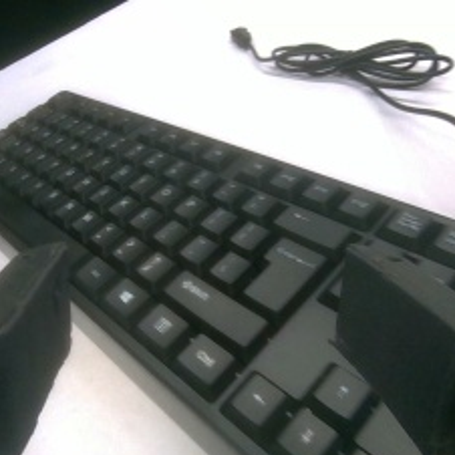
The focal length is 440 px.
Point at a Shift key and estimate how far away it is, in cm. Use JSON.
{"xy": [204, 305], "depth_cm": 17.8}
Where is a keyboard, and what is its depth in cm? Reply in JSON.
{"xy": [208, 232], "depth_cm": 20.7}
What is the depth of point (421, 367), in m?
0.072
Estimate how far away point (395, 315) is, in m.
0.079
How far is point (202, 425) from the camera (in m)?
0.162
